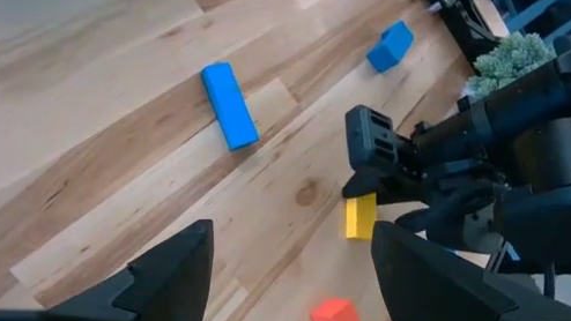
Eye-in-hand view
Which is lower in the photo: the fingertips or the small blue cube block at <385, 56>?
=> the fingertips
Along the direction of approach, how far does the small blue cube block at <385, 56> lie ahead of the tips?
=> 36.9 centimetres
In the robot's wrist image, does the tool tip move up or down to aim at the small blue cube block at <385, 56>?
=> up
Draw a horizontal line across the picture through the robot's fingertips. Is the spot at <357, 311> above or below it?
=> below
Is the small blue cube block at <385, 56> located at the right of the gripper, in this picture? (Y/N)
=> Y
